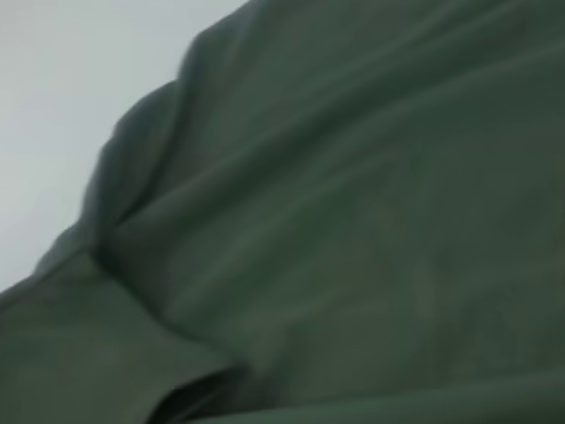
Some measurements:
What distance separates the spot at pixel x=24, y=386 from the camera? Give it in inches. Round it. About 16 inches.
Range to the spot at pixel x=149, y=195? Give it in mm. About 485 millimetres.
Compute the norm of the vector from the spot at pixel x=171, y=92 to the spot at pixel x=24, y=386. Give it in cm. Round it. About 18 centimetres.
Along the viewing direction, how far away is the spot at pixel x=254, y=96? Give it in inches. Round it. About 20 inches.
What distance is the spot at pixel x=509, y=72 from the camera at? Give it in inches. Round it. About 18 inches.
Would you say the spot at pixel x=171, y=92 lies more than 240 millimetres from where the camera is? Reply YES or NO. YES.
